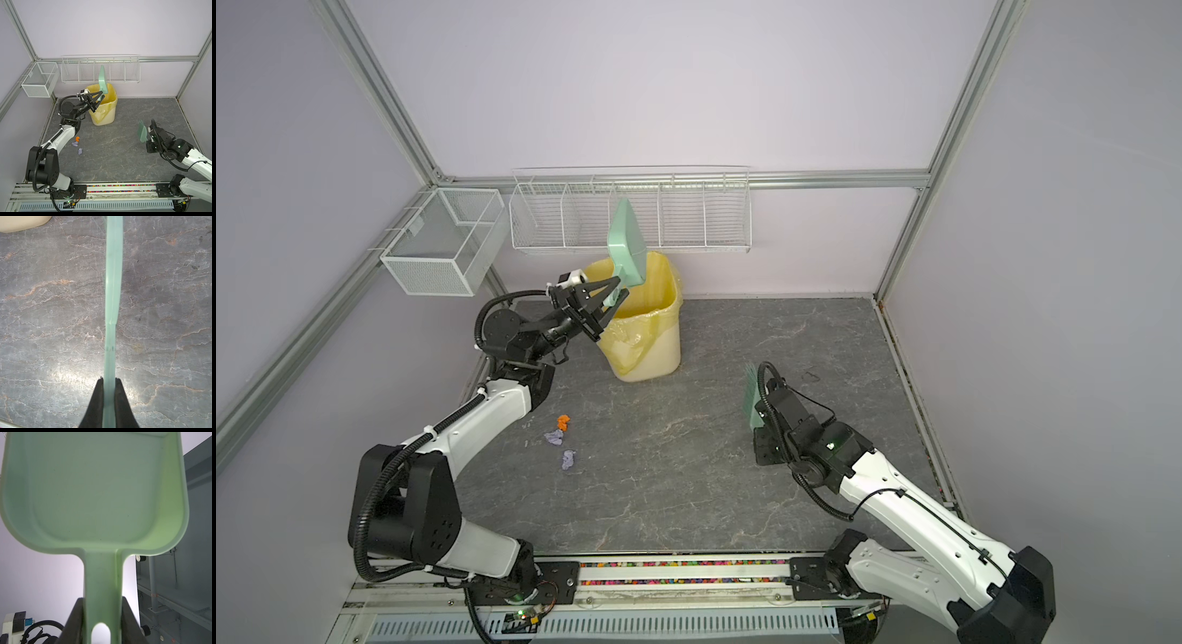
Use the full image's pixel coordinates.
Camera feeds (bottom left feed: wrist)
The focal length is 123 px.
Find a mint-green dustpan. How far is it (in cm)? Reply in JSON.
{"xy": [91, 492], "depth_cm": 11.5}
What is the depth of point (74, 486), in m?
0.113
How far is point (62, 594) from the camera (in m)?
0.776
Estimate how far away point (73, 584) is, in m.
0.803
